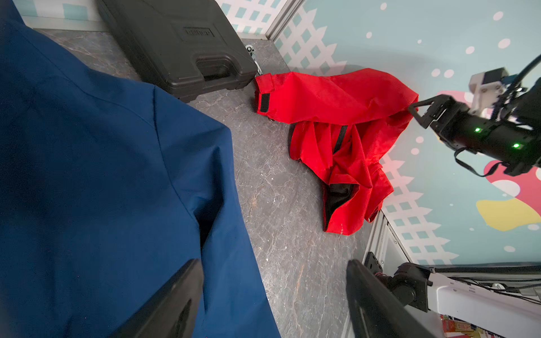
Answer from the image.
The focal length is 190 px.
Input: depth from camera for the spot at column 486, row 45
Output: Depth: 436 mm.
Input: What depth does the camera see the spot at column 125, row 112 at?
Output: I'd say 212 mm.
Input: distance camera the spot at column 462, row 76
Output: Looks like 477 mm.
Input: am i right that the spot at column 284, row 264 is further from camera than the spot at column 354, row 95
Output: no
Input: Give an estimate of the distance between the spot at column 354, row 95 and the spot at column 125, row 112.
Output: Just about 508 mm.
Input: is the spot at column 238, row 60 further away than 300 mm from cam
Output: yes
Input: Find the real distance, not the image one, between the spot at column 462, row 76 and the spot at column 204, row 326.
Output: approx 725 mm
Input: At what distance from the camera does the spot at column 204, row 326 appear?
Output: Estimated at 215 mm.
